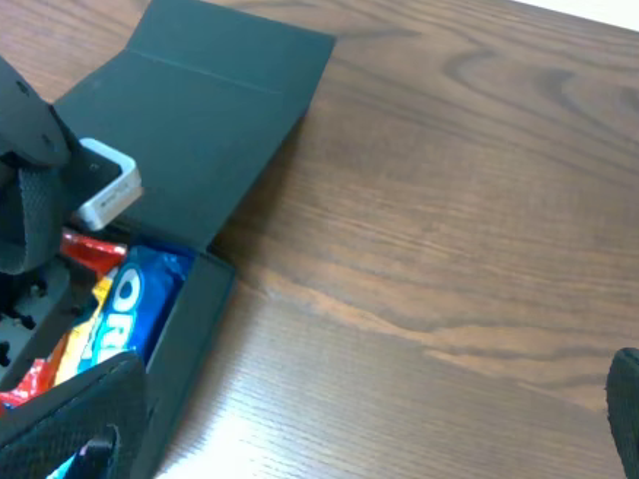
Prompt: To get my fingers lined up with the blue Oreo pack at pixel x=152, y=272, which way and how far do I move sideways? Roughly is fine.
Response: 15 cm left.

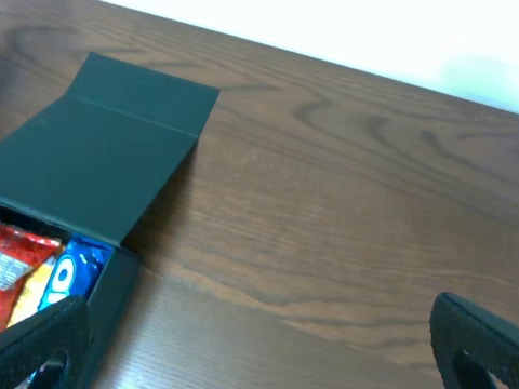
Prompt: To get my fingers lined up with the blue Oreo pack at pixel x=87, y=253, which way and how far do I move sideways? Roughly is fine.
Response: 16 cm left.

